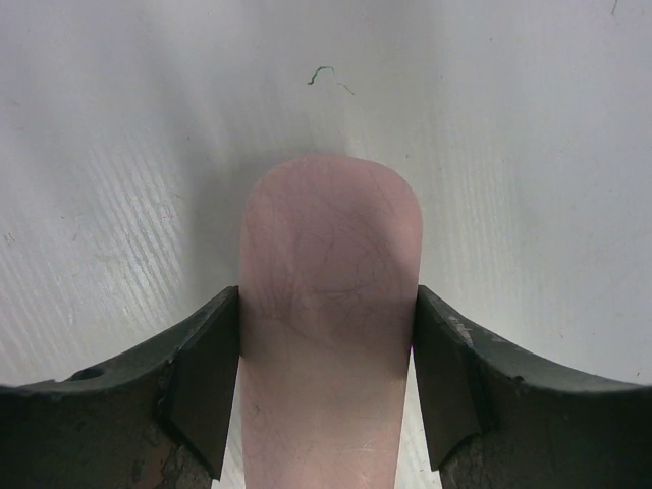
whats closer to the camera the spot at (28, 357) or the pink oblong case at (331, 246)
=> the pink oblong case at (331, 246)
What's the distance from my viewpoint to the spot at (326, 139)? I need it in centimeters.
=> 15.1 cm
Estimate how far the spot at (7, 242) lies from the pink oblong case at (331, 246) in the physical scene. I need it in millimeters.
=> 113 mm
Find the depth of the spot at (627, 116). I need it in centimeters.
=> 17.9 cm
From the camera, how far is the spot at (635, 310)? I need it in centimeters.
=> 21.1 cm
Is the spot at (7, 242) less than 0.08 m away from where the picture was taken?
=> no
